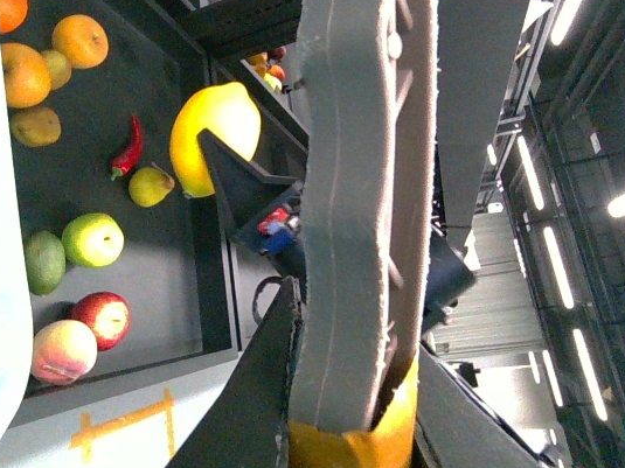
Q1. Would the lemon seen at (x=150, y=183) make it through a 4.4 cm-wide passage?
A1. no

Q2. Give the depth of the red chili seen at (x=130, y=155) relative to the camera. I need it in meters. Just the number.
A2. 0.804

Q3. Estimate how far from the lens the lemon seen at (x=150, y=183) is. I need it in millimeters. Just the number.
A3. 800

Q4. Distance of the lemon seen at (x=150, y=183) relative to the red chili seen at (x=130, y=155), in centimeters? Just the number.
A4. 6.0

